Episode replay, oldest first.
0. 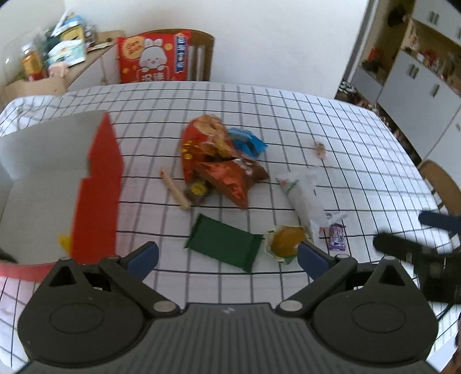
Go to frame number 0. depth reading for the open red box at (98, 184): 21.1cm.
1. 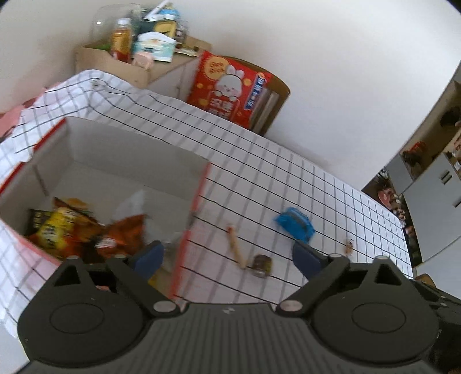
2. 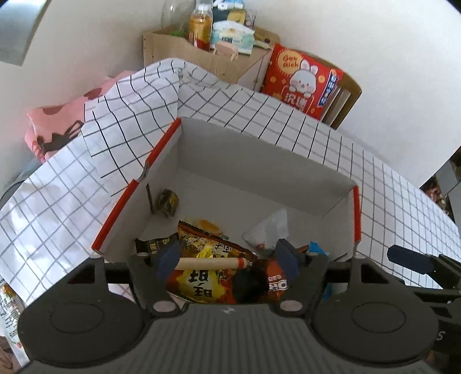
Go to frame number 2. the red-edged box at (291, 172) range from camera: 30.2cm.
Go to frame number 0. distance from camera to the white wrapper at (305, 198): 27.0cm.
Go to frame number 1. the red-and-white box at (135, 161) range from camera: 33.5cm.
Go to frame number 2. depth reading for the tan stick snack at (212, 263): 20.3cm.
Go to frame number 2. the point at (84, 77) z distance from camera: 41.3cm.
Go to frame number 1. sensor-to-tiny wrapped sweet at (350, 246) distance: 43.4cm.
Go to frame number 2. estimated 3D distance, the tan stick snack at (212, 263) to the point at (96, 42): 59.1cm.
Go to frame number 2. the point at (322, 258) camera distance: 9.5cm.
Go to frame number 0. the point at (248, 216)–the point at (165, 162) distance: 15.8cm.
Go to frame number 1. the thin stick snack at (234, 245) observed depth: 35.5cm.
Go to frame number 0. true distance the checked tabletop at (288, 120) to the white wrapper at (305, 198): 23.6cm.
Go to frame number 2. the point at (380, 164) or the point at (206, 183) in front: The point at (206, 183).
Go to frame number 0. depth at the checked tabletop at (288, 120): 43.9cm.
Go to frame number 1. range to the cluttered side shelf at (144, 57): 57.1cm.
